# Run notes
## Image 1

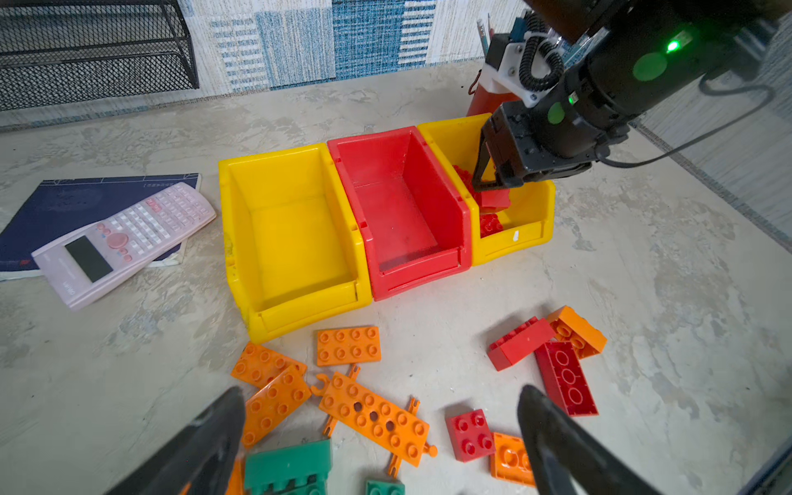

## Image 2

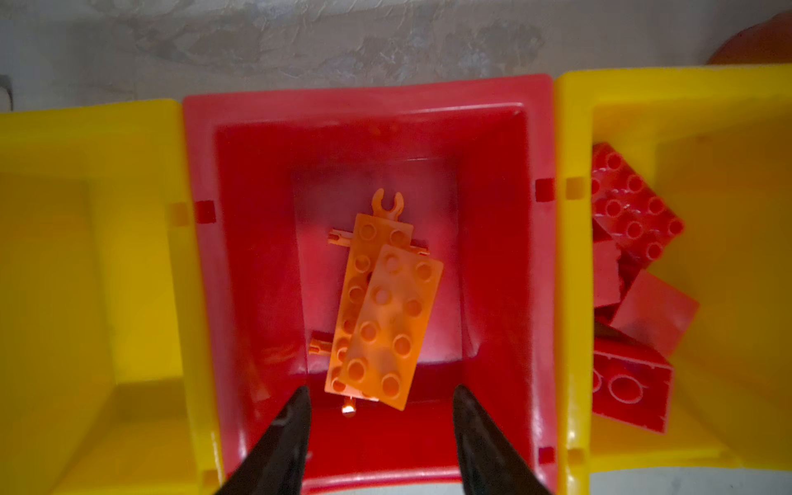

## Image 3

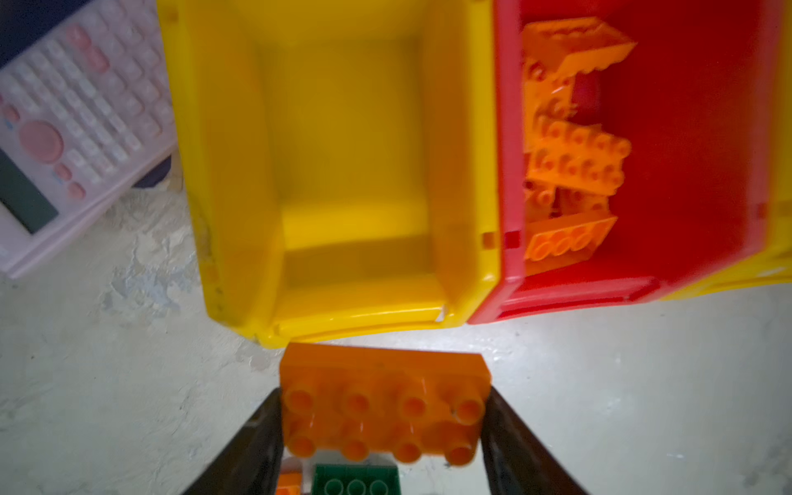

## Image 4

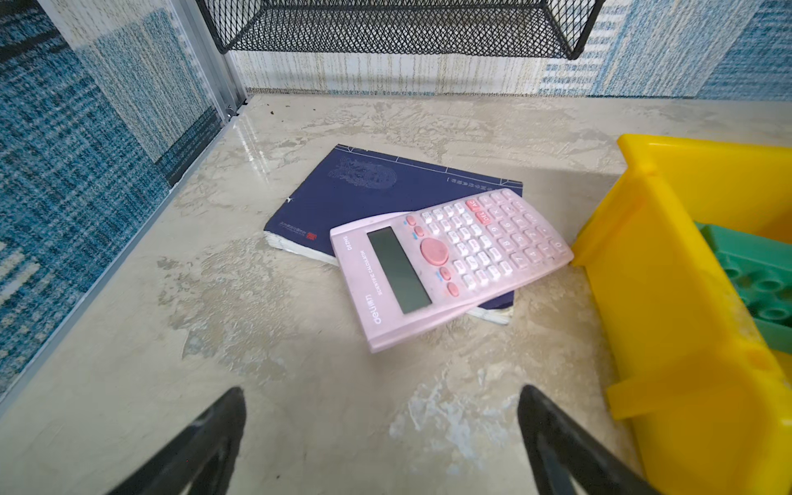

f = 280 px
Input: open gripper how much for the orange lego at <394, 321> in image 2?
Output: It measures about 3.4 cm.
